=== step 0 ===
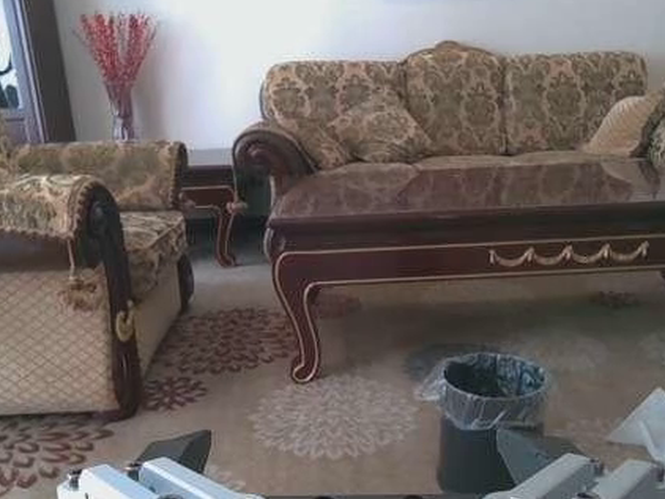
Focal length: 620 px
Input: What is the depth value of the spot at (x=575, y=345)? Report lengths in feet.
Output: Its depth is about 6.7 feet.
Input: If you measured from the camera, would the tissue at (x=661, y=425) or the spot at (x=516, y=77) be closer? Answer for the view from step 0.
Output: The tissue at (x=661, y=425), it seems.
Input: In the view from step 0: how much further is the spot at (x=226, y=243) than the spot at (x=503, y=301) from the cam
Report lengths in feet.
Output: Roughly 1.9 feet.
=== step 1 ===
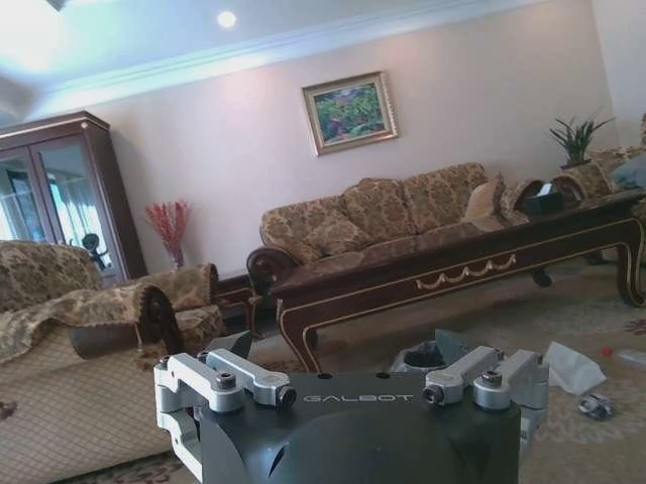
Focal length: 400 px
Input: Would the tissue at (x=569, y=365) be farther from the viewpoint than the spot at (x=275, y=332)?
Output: No.
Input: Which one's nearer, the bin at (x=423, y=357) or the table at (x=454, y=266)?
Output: the bin
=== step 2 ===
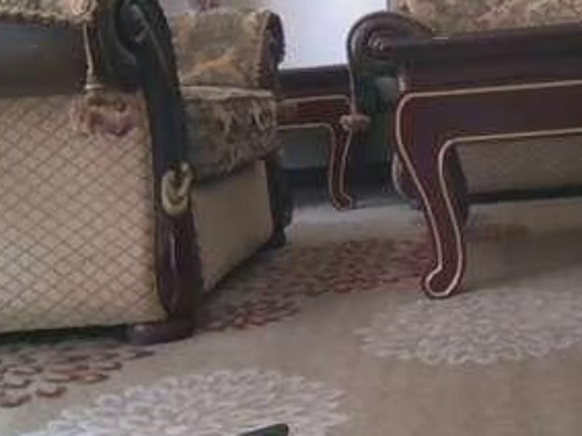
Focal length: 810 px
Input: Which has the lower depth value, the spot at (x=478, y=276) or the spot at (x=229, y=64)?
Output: I'd say the spot at (x=478, y=276).
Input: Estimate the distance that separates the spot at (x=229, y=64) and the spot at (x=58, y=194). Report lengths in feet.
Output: About 2.7 feet apart.
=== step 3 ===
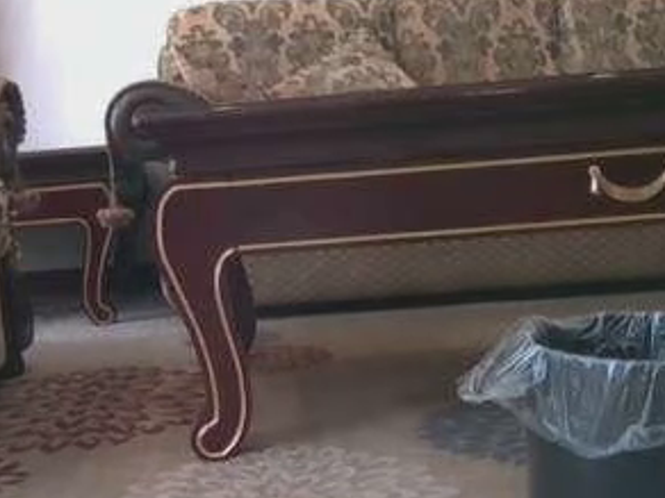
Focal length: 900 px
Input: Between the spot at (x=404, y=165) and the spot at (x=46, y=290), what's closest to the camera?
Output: The spot at (x=404, y=165).
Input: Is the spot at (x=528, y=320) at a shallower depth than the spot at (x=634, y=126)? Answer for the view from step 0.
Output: Yes.
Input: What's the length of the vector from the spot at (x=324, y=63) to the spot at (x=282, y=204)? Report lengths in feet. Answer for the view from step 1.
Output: About 4.5 feet, straight-line.
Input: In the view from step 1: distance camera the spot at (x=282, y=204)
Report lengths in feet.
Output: About 12.3 feet from the camera.
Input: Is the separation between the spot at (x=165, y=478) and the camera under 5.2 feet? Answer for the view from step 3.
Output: Yes.
